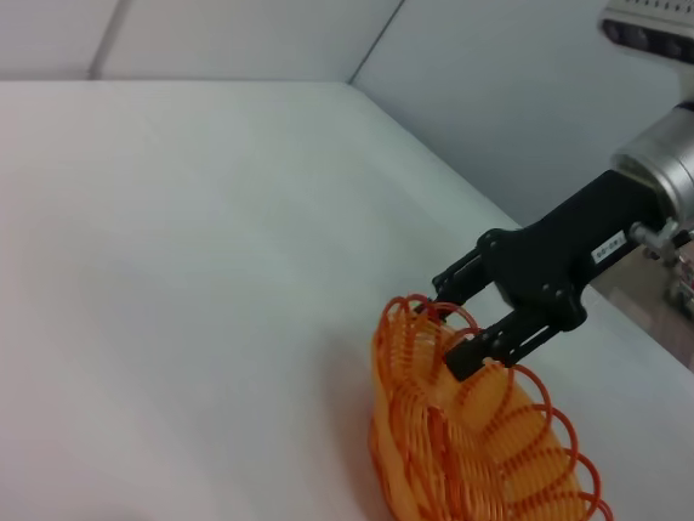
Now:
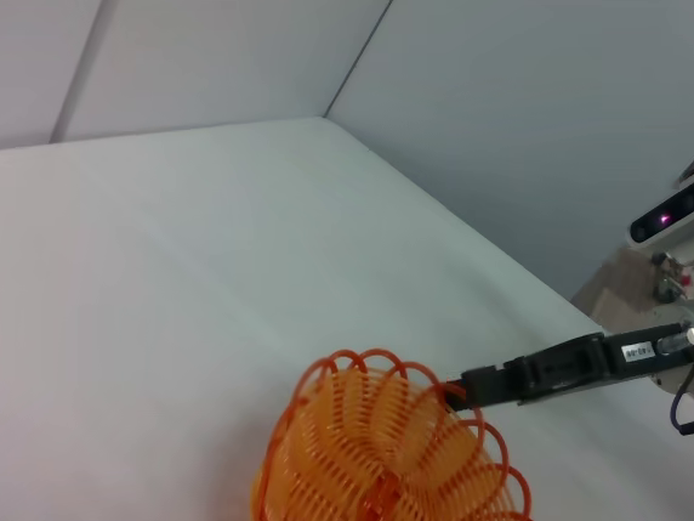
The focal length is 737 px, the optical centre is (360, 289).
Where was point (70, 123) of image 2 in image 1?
[107, 60]
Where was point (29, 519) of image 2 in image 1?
[63, 404]
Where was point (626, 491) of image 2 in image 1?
[627, 451]
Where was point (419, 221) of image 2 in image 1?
[437, 188]
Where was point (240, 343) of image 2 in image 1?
[263, 276]
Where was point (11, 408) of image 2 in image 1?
[48, 307]
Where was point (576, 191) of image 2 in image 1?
[595, 168]
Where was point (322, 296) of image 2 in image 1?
[341, 245]
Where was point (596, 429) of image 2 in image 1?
[601, 393]
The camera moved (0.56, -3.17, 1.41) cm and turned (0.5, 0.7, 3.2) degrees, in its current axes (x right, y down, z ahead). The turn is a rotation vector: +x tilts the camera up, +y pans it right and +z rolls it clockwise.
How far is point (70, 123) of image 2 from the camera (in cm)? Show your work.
Match in image 1: (107, 60)
Lens distortion: small
Without the rotation = (107, 60) rotated by (-0.5, -0.7, -3.2) degrees = (85, 81)
Shift in y = 81 - 123 = -42 px
Pixels from centre = 81 - 289 = -208 px
Depth = (focal length · move down - pixels from centre · move ahead) / shift = (737 · (-3.17) - (-208) · 1.41) / (-42) = (-2336.29 - (-293.28)) / (-42) = -2043.01 / (-42) = 48.6 cm
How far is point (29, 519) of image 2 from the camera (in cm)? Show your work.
Match in image 1: (63, 404)
Lens distortion: small
Without the rotation = (63, 404) rotated by (-0.5, -0.7, -3.2) degrees = (59, 428)
Shift in y = 428 - 519 = -91 px
Pixels from centre = 428 - 289 = 139 px
Depth = (focal length · move down - pixels from centre · move ahead) / shift = (737 · (-3.17) - 139 · 1.41) / (-91) = (-2336.29 - 195.99) / (-91) = -2532.28 / (-91) = 27.8 cm
